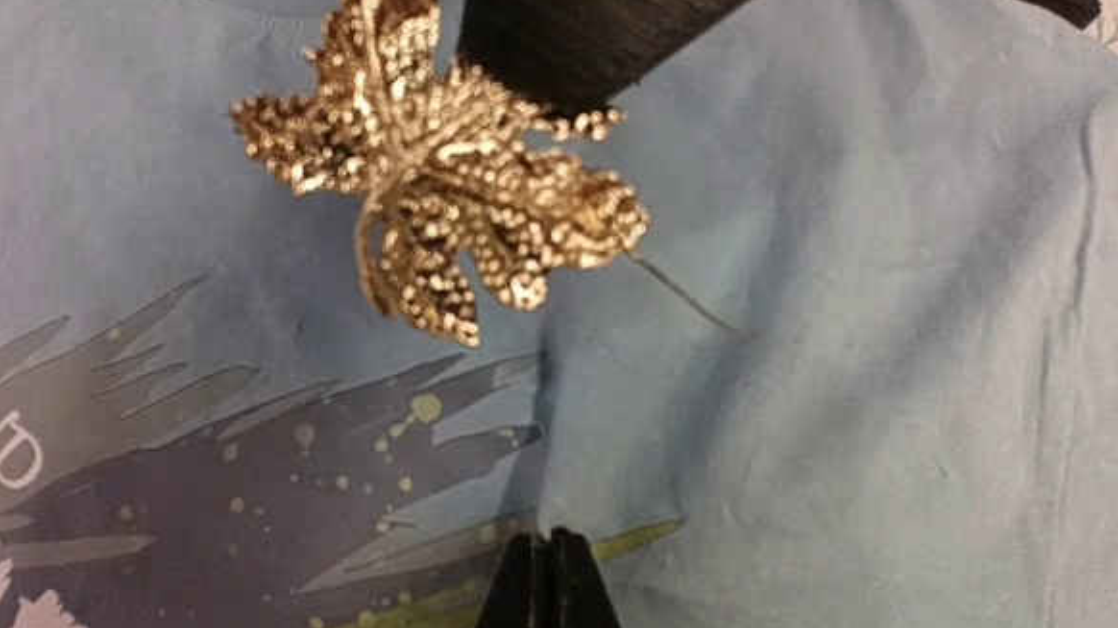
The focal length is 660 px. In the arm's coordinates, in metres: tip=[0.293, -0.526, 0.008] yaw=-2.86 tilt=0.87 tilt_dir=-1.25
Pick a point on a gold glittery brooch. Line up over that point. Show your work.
Gold glittery brooch: at (394, 131)
Spot straight below the gripper: (547, 558)
Offset right in the image: about -0.011 m
Offset up in the image: about 0.041 m
Image right, in the arm's axes = (cos(yaw), sin(yaw)) = (cos(-2.86), sin(-2.86)) = (-0.961, -0.278)
Image up, in the arm's axes = (-sin(yaw), cos(yaw)) = (0.278, -0.961)
Move = offset right * image right + offset up * image up = -0.011 * (-0.961, -0.278) + 0.041 * (0.278, -0.961) = (0.022, -0.036) m
Goal = tip + move = (0.293, -0.526) + (0.022, -0.036) = (0.315, -0.562) m
Length of the move = sqrt(0.022^2 + (-0.036)^2) = 0.042 m
Already lined up (within 0.02 m)? 0.042 >= 0.02, so no
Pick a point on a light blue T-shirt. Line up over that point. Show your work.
Light blue T-shirt: at (246, 486)
Spot straight below the gripper: (547, 558)
Offset right in the image: about -0.055 m
Offset up in the image: about 0.009 m
Image right, in the arm's axes = (cos(yaw), sin(yaw)) = (cos(-2.86), sin(-2.86)) = (-0.961, -0.278)
Image up, in the arm's axes = (-sin(yaw), cos(yaw)) = (0.278, -0.961)
Move = offset right * image right + offset up * image up = -0.055 * (-0.961, -0.278) + 0.009 * (0.278, -0.961) = (0.055, 0.007) m
Goal = tip + move = (0.293, -0.526) + (0.055, 0.007) = (0.348, -0.519) m
Length of the move = sqrt(0.055^2 + 0.007^2) = 0.055 m
Already lined up (within 0.02 m)? 0.055 >= 0.02, so no
